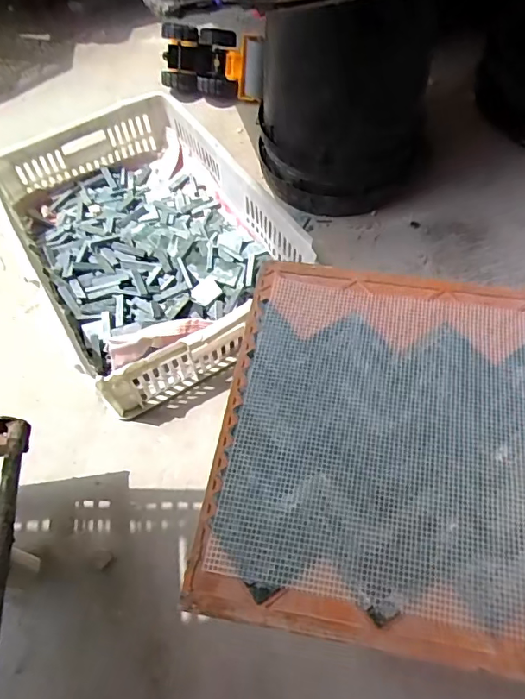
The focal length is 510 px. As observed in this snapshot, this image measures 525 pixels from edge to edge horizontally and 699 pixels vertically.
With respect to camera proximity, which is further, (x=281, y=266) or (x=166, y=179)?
(x=166, y=179)

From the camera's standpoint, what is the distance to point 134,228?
3.043ft

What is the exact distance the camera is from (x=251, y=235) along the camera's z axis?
0.939 meters

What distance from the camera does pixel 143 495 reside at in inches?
29.79

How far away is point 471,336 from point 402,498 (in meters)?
0.177

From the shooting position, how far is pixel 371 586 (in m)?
0.395

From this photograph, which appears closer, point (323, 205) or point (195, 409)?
point (195, 409)

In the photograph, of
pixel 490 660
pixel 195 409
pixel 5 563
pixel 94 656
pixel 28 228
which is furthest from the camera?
pixel 28 228

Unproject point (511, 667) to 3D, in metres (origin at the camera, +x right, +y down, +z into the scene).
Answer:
(0.181, 0.231, 0.368)

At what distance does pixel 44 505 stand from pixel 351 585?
526mm

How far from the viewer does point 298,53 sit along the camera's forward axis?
0.780m

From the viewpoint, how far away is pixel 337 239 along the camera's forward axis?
100.0cm

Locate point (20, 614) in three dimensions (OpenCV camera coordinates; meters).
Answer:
(-0.315, 0.345, 0.658)

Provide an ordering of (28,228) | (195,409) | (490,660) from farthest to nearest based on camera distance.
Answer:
(28,228)
(195,409)
(490,660)

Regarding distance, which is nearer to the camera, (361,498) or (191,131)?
(361,498)

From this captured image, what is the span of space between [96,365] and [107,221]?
30.7 cm

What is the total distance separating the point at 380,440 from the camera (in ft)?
1.483

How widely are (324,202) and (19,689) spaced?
0.895 meters

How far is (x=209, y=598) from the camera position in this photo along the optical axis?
396mm

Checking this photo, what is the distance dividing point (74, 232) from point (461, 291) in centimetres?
69.5

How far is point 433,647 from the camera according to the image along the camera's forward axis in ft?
1.244

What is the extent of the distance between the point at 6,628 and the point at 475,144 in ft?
3.945

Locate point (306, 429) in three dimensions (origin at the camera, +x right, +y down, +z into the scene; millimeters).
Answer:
(39, 72, 458)
